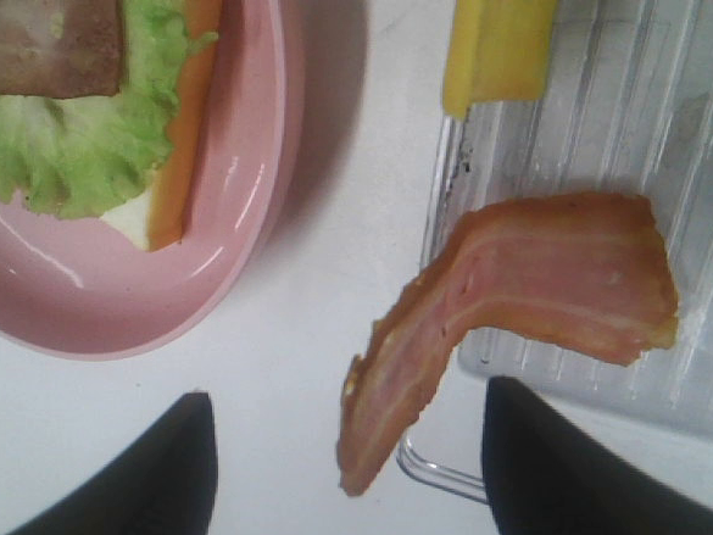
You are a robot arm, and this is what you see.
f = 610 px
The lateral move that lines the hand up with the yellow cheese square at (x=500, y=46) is thirty-eight millimetres right.
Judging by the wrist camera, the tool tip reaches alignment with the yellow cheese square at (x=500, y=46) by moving up.
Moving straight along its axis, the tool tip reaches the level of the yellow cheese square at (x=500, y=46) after forty-eight millimetres.
